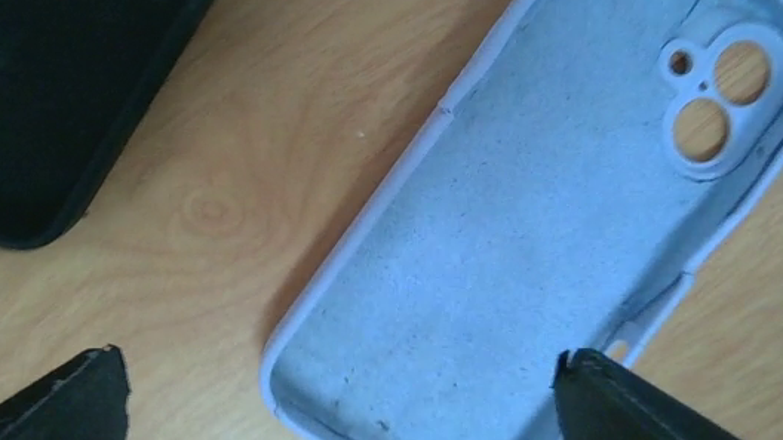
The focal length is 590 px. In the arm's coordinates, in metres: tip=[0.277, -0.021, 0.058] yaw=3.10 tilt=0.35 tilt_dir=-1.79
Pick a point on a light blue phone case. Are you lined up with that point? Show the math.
Light blue phone case: at (550, 209)
Where the gripper would land: (329, 295)
Error right in the picture: about 0.056 m
Error up in the picture: about 0.019 m
Picture right, in the arm's axes = (cos(yaw), sin(yaw)) = (cos(3.10), sin(3.10)) = (-0.999, 0.042)
Picture up, in the arm's axes = (-sin(yaw), cos(yaw)) = (-0.042, -0.999)
Move = error right * picture right + error up * picture up = 0.056 * (-0.999, 0.042) + 0.019 * (-0.042, -0.999) = (-0.057, -0.017) m
Goal = tip + move = (0.277, -0.021) + (-0.057, -0.017) = (0.220, -0.038) m
Length of the move = sqrt((-0.057)^2 + (-0.017)^2) = 0.059 m
Lined up (within 0.02 m)? 0.059 >= 0.02, so no
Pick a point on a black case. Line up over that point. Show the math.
Black case: at (31, 0)
Where the gripper would land: (329, 295)
Error right in the picture: about -0.066 m
Error up in the picture: about 0.068 m
Picture right, in the arm's axes = (cos(yaw), sin(yaw)) = (cos(3.10), sin(3.10)) = (-0.999, 0.042)
Picture up, in the arm's axes = (-sin(yaw), cos(yaw)) = (-0.042, -0.999)
Move = error right * picture right + error up * picture up = -0.066 * (-0.999, 0.042) + 0.068 * (-0.042, -0.999) = (0.063, -0.071) m
Goal = tip + move = (0.277, -0.021) + (0.063, -0.071) = (0.340, -0.092) m
Length of the move = sqrt(0.063^2 + (-0.071)^2) = 0.095 m
Lined up before the move (within 0.02 m)? 0.095 >= 0.02, so no
